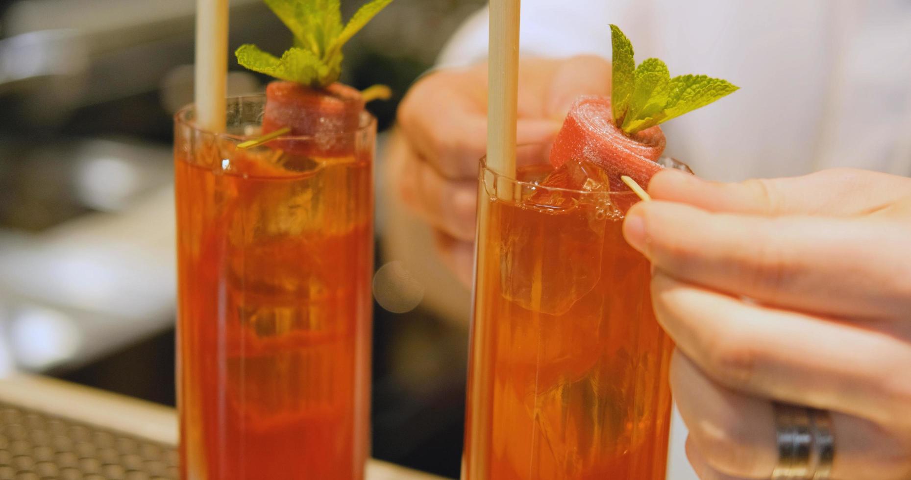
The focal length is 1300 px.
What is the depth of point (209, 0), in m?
0.41
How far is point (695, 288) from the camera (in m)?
0.34
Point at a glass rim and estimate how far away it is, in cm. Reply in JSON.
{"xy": [261, 97], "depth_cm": 45.1}
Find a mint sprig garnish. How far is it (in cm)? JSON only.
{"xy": [655, 89], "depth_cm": 37.3}
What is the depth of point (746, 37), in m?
0.65
